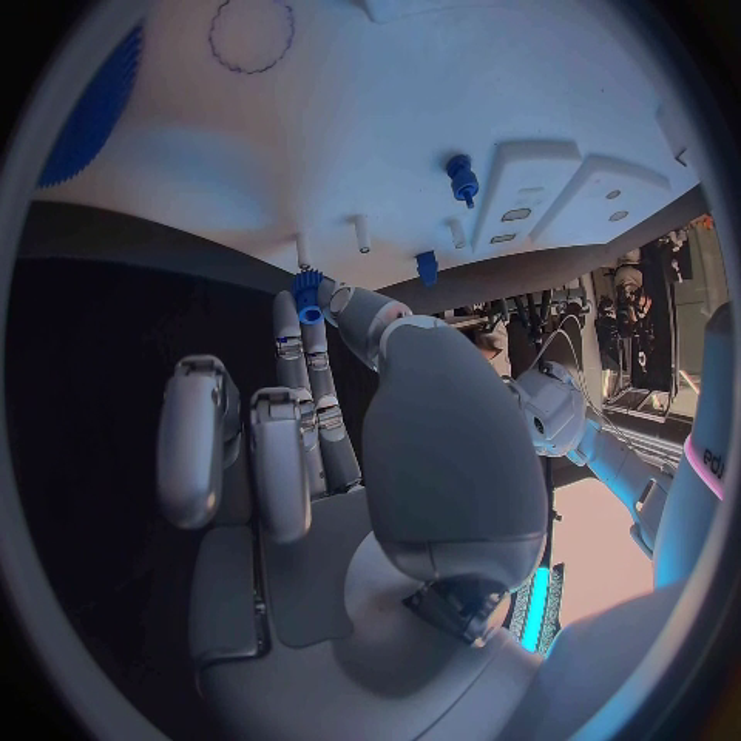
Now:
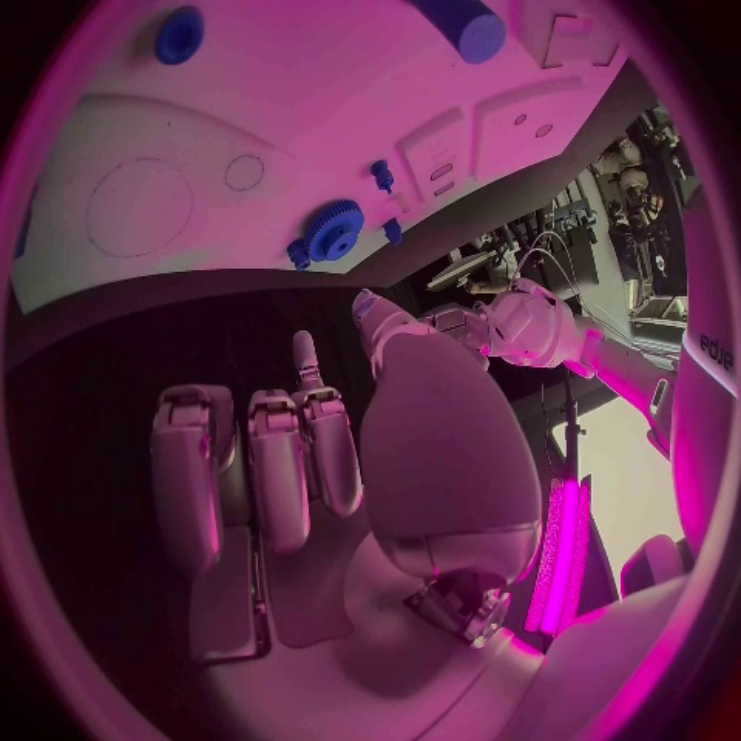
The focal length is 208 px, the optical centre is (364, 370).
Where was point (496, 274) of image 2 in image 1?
[482, 338]
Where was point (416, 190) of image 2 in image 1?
[477, 224]
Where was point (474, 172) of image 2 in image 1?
[538, 232]
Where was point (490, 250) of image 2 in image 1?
[482, 316]
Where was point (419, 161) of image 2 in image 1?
[507, 185]
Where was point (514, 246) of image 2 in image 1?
[507, 318]
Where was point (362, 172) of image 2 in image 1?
[439, 160]
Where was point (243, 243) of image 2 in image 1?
[225, 193]
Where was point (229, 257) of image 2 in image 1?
[199, 211]
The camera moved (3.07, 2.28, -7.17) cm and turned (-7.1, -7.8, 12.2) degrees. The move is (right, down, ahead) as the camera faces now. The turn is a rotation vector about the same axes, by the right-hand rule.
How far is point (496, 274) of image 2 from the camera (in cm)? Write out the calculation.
In image 1: (482, 338)
Lens distortion: too large to triangulate
Depth by eye ≈ 140.9 cm
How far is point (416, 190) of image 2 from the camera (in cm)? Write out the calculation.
In image 1: (477, 224)
Lens distortion: too large to triangulate
Depth by eye ≈ 19.3 cm
